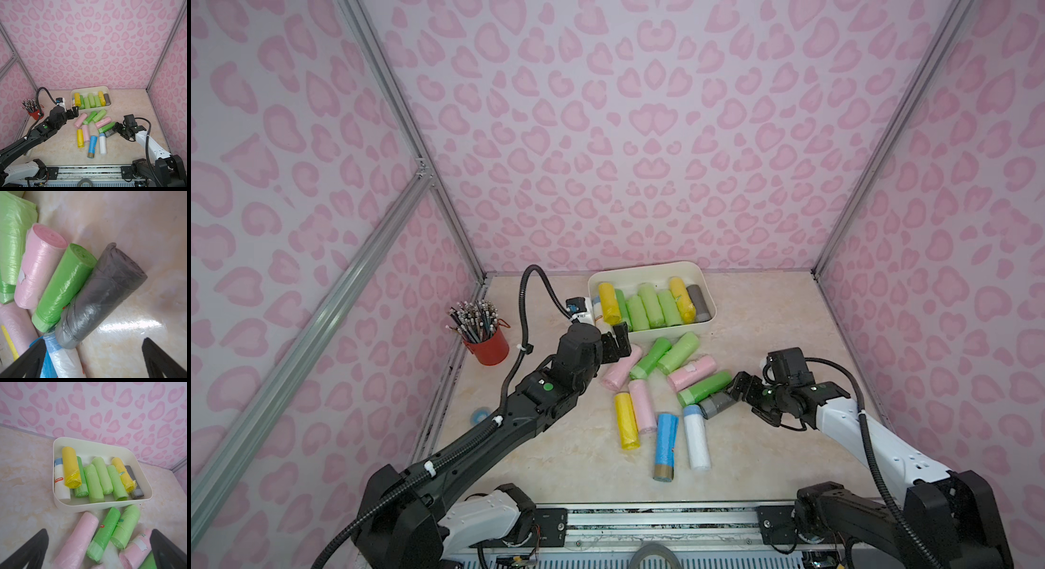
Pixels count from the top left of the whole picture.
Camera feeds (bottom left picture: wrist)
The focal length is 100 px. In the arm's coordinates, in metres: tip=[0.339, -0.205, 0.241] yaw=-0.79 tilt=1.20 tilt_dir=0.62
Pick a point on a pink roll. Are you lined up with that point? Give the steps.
Pink roll: pixel (75, 542)
Where the gripper would land if it went straight down: (66, 554)
Gap right in the image ≈ 0.018 m
Gap up in the image ≈ 0.022 m
Image right, in the arm's axes = (cos(yaw), sin(yaw)) = (cos(-0.79), sin(-0.79)) = (0.704, -0.710)
Image up, in the arm's axes = (-sin(yaw), cos(yaw)) = (0.710, 0.704)
Move = gap right * image right + gap up * image up = 0.018 * (0.704, -0.710) + 0.022 * (0.710, 0.704) = (0.028, 0.003) m
Target = tip + move = (0.339, -0.205) + (0.028, 0.003) = (0.367, -0.202) m
Length of the move = sqrt(0.028^2 + 0.003^2) = 0.028 m
Lined up (within 0.02 m)? 0.028 >= 0.02, so no
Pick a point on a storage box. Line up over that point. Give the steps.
Storage box: pixel (98, 507)
Where the gripper would land if it went straight down: (66, 554)
Gap right in the image ≈ 0.074 m
Gap up in the image ≈ 0.111 m
Image right, in the arm's axes = (cos(yaw), sin(yaw)) = (cos(-0.79), sin(-0.79)) = (0.704, -0.710)
Image up, in the arm's axes = (-sin(yaw), cos(yaw)) = (0.710, 0.704)
Move = gap right * image right + gap up * image up = 0.074 * (0.704, -0.710) + 0.111 * (0.710, 0.704) = (0.131, 0.026) m
Target = tip + move = (0.339, -0.205) + (0.131, 0.026) = (0.470, -0.179) m
Length of the move = sqrt(0.131^2 + 0.026^2) = 0.134 m
Lined up to begin with (within 0.02 m)? 0.134 >= 0.02, so no
